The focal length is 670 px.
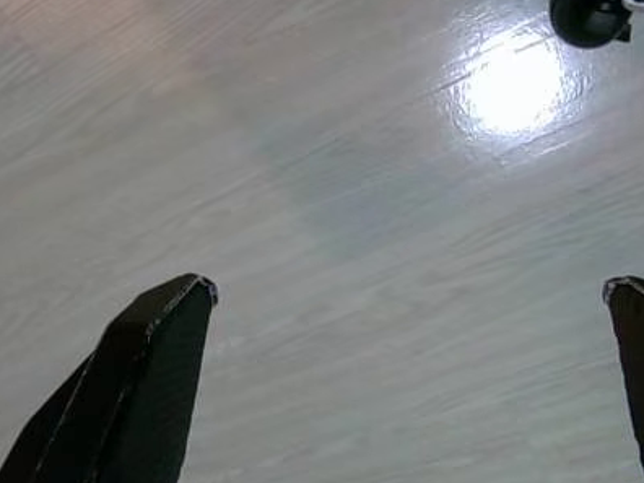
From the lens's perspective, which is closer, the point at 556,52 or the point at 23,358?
the point at 556,52

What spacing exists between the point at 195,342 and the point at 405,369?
2.105 ft

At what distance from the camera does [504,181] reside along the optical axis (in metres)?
0.609

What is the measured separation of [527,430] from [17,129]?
0.621 meters

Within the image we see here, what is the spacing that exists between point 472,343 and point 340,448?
0.703ft

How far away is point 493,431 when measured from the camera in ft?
2.439

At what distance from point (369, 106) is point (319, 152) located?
0.215 ft

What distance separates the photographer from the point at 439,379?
0.722 meters

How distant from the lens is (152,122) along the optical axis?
636 mm

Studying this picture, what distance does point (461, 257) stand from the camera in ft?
2.142

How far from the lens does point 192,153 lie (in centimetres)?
64.6

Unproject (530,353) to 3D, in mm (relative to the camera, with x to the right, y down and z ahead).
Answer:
(221, 119, 690)

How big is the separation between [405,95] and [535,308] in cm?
25.6

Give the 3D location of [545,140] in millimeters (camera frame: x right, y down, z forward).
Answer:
(202, -91, 587)

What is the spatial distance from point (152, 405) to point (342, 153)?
55.1 centimetres

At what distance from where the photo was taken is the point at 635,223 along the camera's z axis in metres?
0.606

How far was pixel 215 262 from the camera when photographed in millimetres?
699

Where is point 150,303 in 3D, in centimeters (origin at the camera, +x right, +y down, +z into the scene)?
(-2.4, 0.9, 9.5)

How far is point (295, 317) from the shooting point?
714mm
